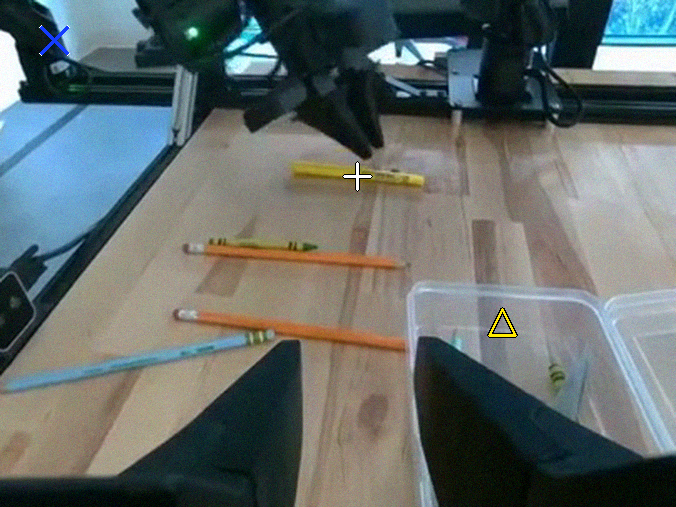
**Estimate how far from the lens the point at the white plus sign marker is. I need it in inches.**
about 21.6 in

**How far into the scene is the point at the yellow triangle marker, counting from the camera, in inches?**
about 15.3 in

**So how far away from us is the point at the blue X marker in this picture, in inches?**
about 27.5 in

